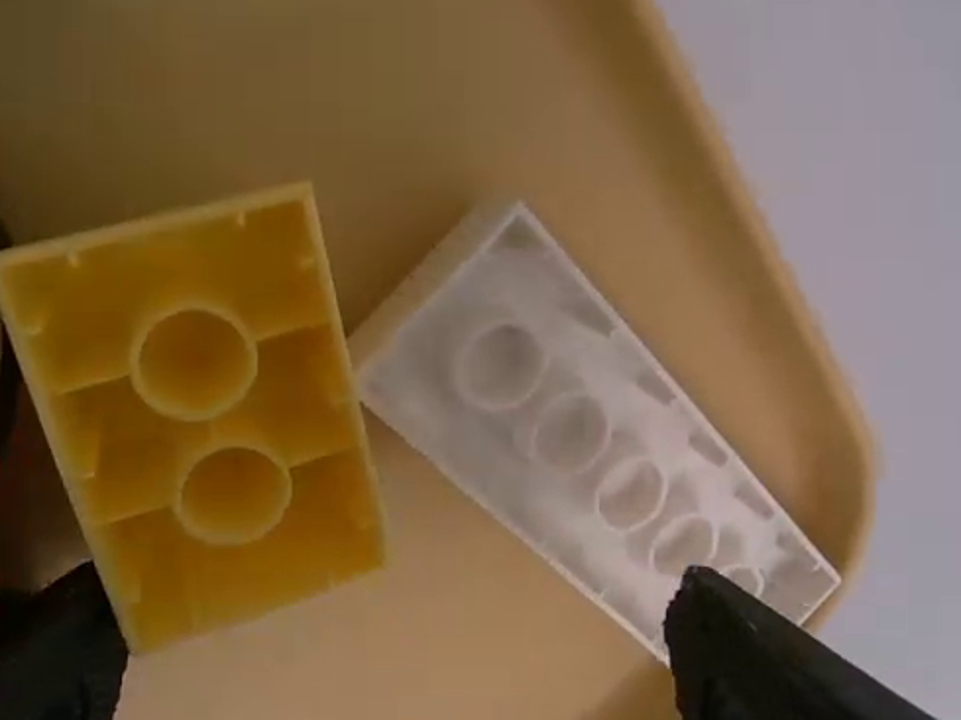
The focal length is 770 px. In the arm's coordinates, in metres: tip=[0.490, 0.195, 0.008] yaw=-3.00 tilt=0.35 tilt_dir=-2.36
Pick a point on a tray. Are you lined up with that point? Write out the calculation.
Tray: pixel (419, 32)
Going straight down, the gripper lands at: (349, 520)
Gap right in the image ≈ 0.010 m
Gap up in the image ≈ 0.069 m
Image right, in the arm's axes = (cos(yaw), sin(yaw)) = (cos(-3.00), sin(-3.00)) = (-0.990, -0.141)
Image up, in the arm's axes = (-sin(yaw), cos(yaw)) = (0.141, -0.990)
Move = gap right × image right + gap up × image up = 0.010 × (-0.990, -0.141) + 0.069 × (0.141, -0.990) = (0.000, -0.070) m
Goal = tip + move = (0.490, 0.195) + (0.000, -0.070) = (0.490, 0.125) m
Distance to move = √(0.000² + (-0.070)²) = 0.070 m
Lined up (within 0.02 m)? 0.070 ≥ 0.02, so no
